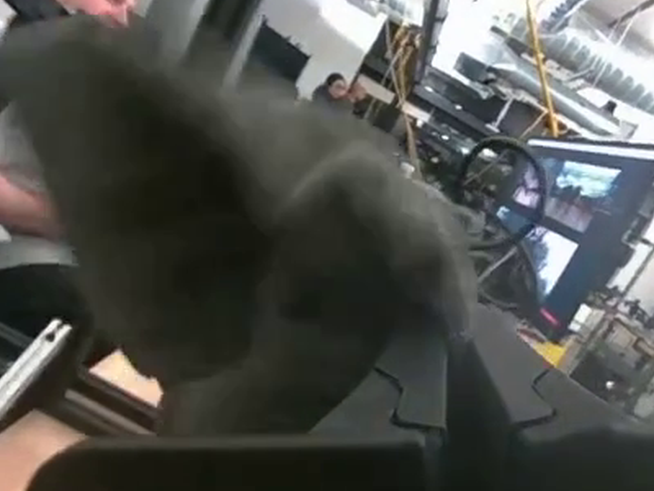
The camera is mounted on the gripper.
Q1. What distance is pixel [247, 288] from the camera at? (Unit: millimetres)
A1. 149 mm

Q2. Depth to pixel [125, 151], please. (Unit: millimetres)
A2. 143 mm

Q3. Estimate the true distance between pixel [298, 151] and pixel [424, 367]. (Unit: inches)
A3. 2.8 in

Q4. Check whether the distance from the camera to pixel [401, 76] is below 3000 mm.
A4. nope

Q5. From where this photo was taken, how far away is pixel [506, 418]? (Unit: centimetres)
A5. 6.3 cm

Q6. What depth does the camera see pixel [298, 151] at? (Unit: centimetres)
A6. 12.9 cm

